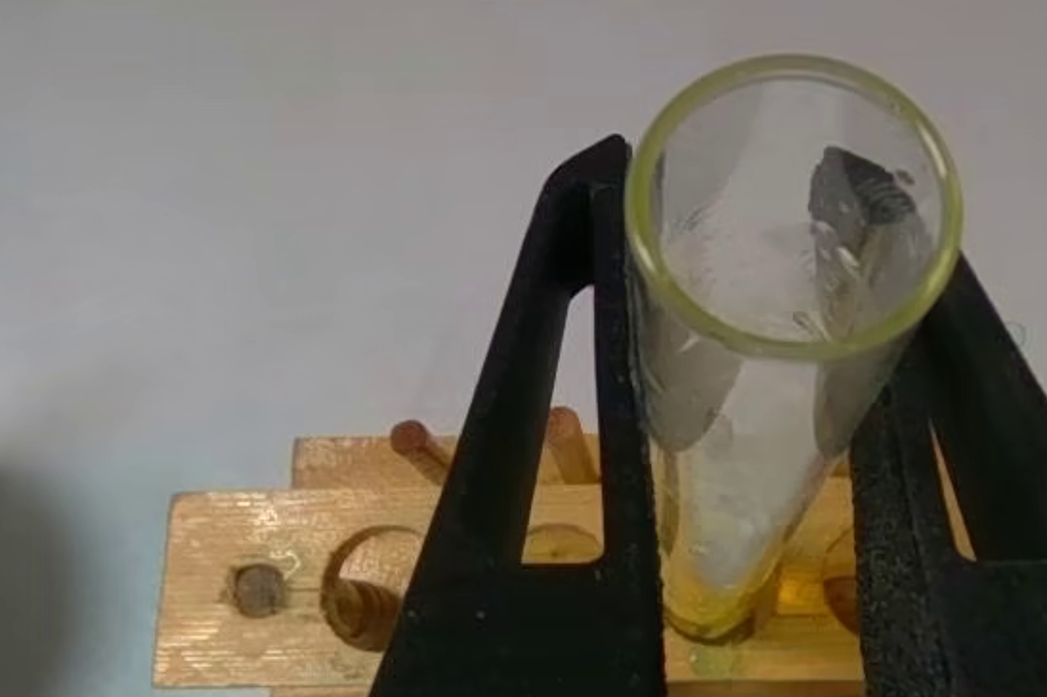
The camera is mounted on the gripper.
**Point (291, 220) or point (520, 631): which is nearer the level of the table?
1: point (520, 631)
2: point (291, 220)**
2

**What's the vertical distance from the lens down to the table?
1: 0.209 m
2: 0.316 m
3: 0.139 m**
2

